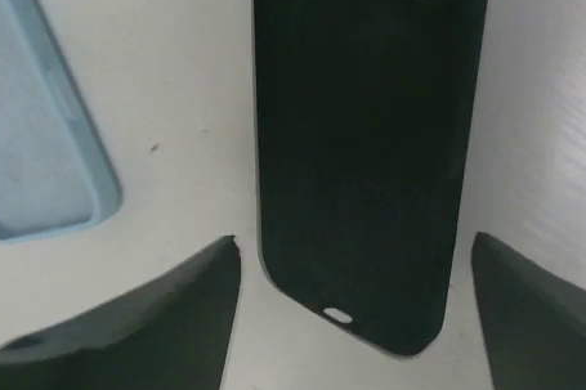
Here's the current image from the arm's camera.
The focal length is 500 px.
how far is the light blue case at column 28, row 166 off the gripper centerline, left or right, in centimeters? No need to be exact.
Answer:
About 14 cm to the left.
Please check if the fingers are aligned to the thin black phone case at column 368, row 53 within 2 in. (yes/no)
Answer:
Yes
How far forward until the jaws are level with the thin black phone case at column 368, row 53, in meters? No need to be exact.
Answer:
Around 0.05 m to go.
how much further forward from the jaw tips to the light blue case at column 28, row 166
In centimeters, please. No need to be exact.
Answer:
Close to 6 cm.
